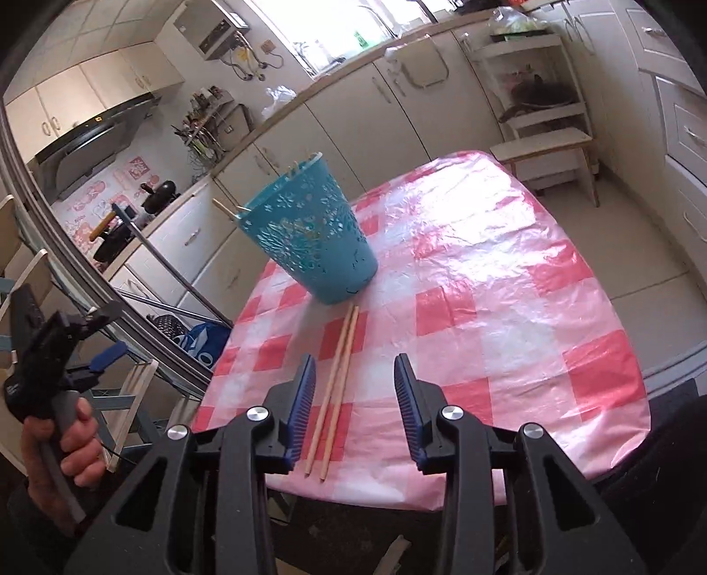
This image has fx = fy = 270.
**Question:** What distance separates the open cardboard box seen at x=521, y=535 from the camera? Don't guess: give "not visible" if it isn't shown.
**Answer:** not visible

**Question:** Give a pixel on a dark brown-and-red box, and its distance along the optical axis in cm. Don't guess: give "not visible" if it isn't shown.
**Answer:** not visible

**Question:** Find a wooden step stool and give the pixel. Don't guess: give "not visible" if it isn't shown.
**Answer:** x=548, y=151

